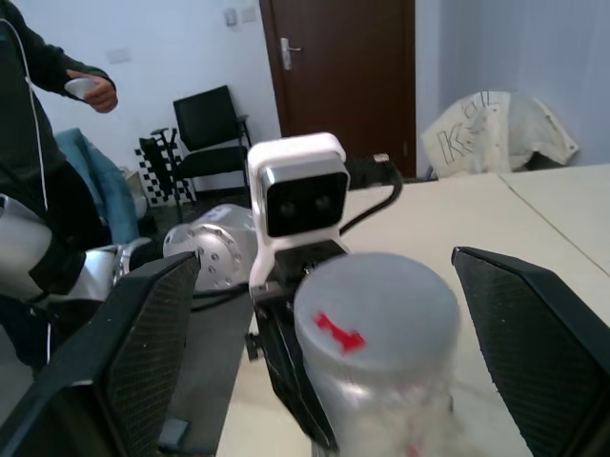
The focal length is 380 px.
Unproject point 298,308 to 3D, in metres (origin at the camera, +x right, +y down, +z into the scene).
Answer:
(-0.001, 0.026, 0.117)

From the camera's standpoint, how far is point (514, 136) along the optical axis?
3.644 ft

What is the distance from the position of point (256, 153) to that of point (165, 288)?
4.75 inches

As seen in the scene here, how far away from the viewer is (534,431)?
7.1 cm

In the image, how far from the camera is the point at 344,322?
112 mm

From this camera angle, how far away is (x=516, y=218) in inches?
21.88

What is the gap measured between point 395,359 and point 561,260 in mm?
456

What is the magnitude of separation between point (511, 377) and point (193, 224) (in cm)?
25.8

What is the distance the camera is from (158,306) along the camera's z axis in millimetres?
74

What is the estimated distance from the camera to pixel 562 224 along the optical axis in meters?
0.525

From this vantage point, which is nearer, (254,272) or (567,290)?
(567,290)

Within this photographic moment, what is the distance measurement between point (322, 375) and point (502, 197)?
61.1 centimetres

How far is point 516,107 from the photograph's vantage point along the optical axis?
113.4 cm

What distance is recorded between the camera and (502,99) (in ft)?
3.820

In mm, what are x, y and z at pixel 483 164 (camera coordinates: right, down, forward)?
(563, -193, 1171)

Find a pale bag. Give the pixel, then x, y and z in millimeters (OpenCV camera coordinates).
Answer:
(496, 128), at (588, -299, 1144)

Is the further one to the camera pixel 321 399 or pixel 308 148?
pixel 308 148

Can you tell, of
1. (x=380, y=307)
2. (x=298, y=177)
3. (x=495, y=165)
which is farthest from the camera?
(x=495, y=165)
